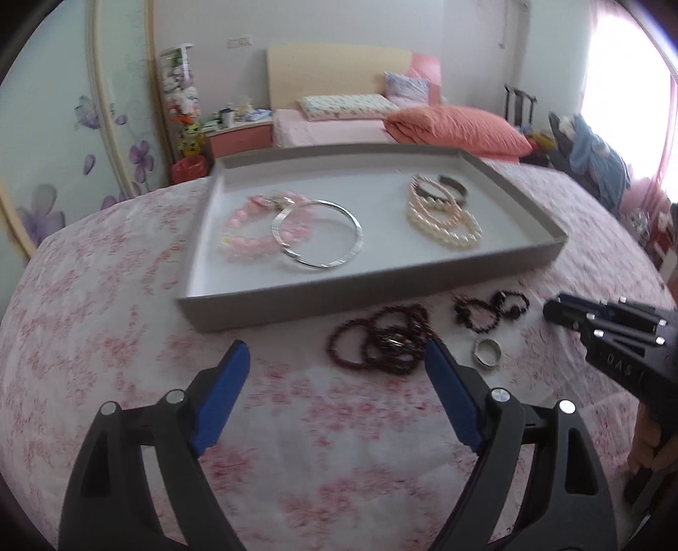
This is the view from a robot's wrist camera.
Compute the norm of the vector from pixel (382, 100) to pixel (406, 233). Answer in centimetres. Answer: 189.0 centimetres
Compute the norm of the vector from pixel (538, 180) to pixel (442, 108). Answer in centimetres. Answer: 100.5 centimetres
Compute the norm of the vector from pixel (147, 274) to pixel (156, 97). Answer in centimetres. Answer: 206.0 centimetres
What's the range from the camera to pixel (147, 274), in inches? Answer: 7.1 inches
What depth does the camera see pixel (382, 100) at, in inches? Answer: 62.7 inches
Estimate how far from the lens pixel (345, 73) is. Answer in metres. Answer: 1.567 metres
